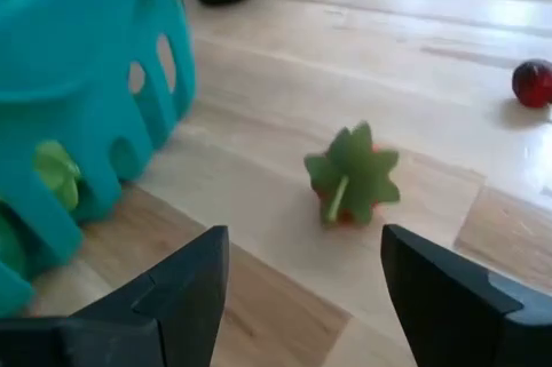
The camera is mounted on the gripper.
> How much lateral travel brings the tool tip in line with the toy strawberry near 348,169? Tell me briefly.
Should be 1.8 centimeters to the right.
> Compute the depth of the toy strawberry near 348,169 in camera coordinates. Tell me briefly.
14.6 centimeters.
